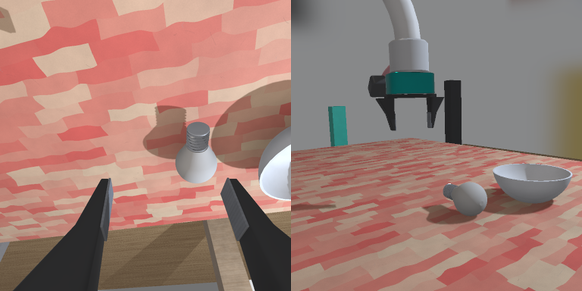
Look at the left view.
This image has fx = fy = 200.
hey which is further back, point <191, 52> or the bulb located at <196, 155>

bulb located at <196, 155>

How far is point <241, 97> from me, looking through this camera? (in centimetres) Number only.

22.4

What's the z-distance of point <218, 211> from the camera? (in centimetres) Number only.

39.6

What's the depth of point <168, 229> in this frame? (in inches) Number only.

88.2

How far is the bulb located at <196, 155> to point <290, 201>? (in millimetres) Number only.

278

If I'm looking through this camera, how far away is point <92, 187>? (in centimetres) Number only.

33.7

